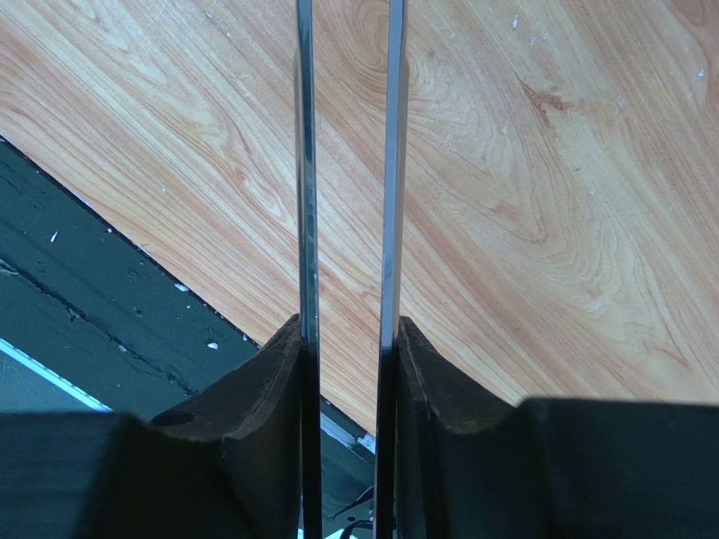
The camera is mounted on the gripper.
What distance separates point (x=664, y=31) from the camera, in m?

0.196 m

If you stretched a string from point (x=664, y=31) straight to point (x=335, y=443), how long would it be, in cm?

29.7 cm

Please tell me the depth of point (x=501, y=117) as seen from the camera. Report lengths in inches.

8.5 in

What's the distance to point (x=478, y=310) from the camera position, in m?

0.274 m

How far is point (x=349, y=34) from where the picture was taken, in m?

0.201 m

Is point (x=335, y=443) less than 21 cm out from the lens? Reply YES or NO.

NO

